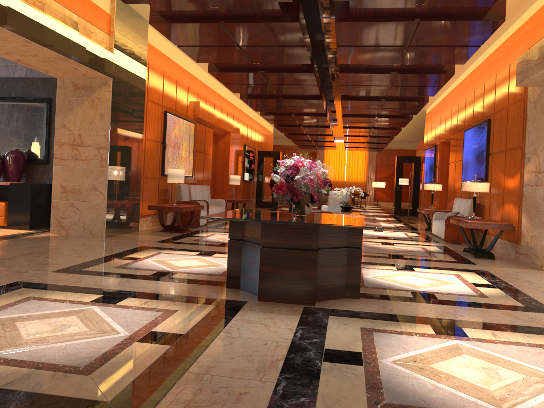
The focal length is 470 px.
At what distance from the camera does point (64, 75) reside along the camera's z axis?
796cm

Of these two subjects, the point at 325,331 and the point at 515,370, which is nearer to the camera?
the point at 515,370

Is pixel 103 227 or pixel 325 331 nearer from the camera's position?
pixel 325 331

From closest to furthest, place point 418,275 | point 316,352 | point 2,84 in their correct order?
point 316,352, point 418,275, point 2,84

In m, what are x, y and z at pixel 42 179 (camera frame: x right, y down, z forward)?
(-4.60, -0.11, 9.43)

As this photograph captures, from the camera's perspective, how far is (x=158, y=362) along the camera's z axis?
8.93 feet

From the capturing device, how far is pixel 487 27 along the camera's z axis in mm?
6265

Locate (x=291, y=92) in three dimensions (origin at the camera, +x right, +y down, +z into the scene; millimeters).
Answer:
(479, -2225, 11329)

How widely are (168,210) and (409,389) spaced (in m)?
7.09

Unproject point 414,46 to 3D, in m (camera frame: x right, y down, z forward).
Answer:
(2.20, -2.14, 7.26)

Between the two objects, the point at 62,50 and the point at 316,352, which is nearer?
the point at 316,352

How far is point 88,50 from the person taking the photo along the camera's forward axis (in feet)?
24.0

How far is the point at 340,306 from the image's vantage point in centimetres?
421

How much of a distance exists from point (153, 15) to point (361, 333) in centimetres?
539

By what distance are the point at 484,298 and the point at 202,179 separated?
975 cm

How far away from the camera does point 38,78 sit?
945cm

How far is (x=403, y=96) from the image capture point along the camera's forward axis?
38.3 feet

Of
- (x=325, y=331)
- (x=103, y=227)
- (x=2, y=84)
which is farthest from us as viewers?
(x=2, y=84)

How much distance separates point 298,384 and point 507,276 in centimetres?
467

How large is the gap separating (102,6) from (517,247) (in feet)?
26.2

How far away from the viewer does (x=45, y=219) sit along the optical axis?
9054mm

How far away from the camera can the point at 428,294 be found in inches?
191

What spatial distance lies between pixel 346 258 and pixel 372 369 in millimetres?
1792
